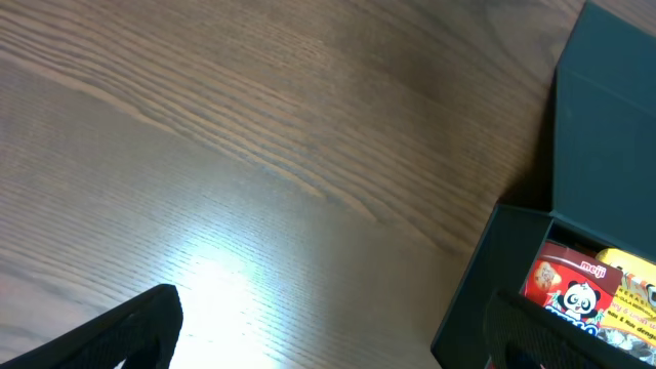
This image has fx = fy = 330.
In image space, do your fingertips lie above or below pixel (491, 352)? Above
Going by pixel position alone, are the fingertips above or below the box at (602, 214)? Below
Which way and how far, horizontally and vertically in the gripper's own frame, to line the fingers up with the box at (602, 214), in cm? 24.7 cm to the right / 8.4 cm down
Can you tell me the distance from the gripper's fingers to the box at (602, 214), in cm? Approx. 32.1 cm
